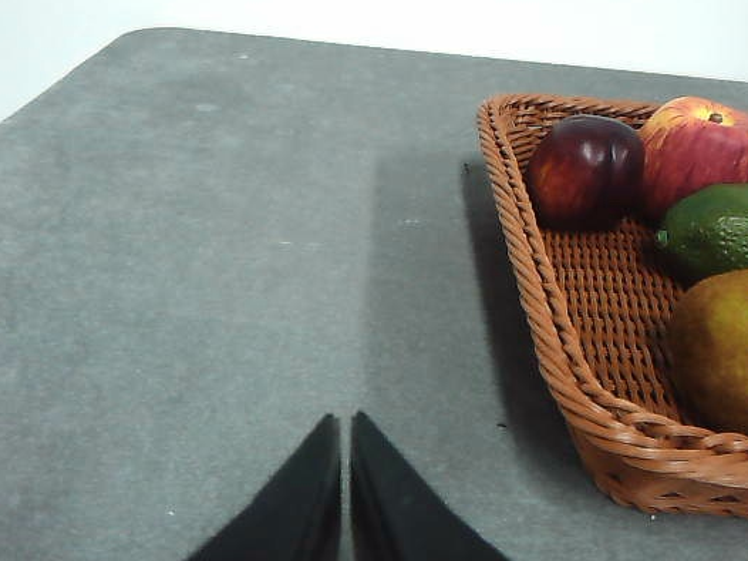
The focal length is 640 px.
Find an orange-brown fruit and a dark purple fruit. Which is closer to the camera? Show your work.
Orange-brown fruit: pixel (737, 350), depth ≈ 24.3 cm
Dark purple fruit: pixel (588, 170), depth ≈ 35.1 cm
Comparison: 24.3 < 35.1
Closer: orange-brown fruit
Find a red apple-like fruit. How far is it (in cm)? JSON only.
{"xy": [706, 148], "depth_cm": 34.7}
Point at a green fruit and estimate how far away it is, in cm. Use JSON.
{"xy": [730, 227], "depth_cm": 31.3}
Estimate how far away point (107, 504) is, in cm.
22.6
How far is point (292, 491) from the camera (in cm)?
9.2
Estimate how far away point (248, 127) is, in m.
0.499
